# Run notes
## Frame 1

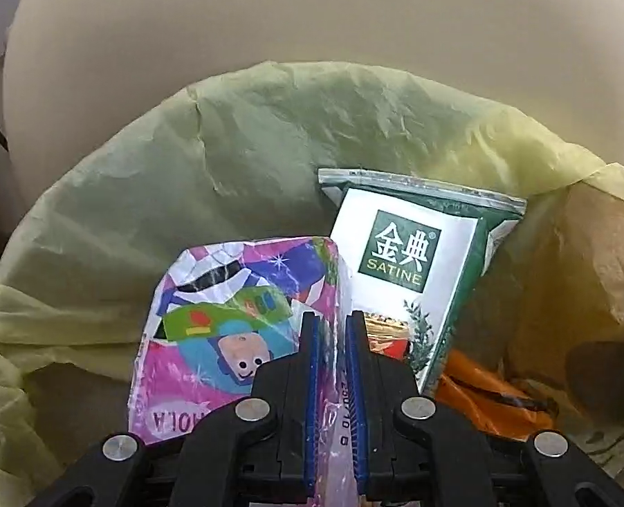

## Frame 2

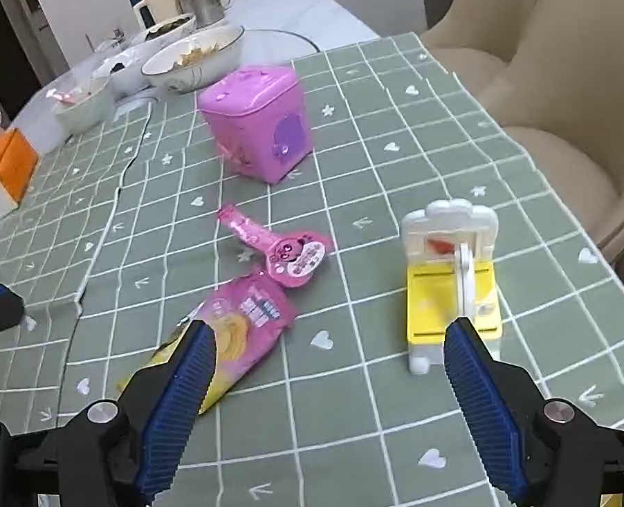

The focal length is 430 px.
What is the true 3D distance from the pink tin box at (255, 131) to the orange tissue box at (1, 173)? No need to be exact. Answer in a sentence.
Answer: The pink tin box at (255, 131) and the orange tissue box at (1, 173) are 444 mm apart.
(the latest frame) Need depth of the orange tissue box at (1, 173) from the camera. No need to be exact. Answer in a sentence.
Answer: In camera coordinates, the orange tissue box at (1, 173) has a depth of 506 mm.
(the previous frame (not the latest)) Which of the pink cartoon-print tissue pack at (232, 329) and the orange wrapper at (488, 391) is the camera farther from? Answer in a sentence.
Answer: Looking at the pink cartoon-print tissue pack at (232, 329) and the orange wrapper at (488, 391), the one further back is the orange wrapper.
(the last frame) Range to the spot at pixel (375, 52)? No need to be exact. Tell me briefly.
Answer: The depth of the spot at pixel (375, 52) is 556 mm.
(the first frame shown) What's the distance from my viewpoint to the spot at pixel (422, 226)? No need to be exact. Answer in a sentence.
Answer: The spot at pixel (422, 226) has a depth from the camera of 153 mm.
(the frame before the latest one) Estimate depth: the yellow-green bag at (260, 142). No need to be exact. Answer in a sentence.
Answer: Relative to the camera, the yellow-green bag at (260, 142) sits at a depth of 168 mm.
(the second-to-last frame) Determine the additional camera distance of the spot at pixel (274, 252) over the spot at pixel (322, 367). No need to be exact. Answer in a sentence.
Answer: The additional distance from the camera to the spot at pixel (274, 252), beyond the spot at pixel (322, 367), is 37 mm.
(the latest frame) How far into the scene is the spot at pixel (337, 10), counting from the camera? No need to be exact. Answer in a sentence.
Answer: The camera sees the spot at pixel (337, 10) at a depth of 750 mm.
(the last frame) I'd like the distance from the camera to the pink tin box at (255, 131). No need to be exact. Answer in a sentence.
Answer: The camera sees the pink tin box at (255, 131) at a depth of 356 mm.
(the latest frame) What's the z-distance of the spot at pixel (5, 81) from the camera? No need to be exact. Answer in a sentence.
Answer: The depth at the spot at pixel (5, 81) is 2875 mm.
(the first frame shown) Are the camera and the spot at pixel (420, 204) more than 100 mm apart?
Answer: yep
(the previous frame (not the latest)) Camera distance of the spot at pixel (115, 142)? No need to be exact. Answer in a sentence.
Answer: The estimated depth of the spot at pixel (115, 142) from the camera is 140 mm.
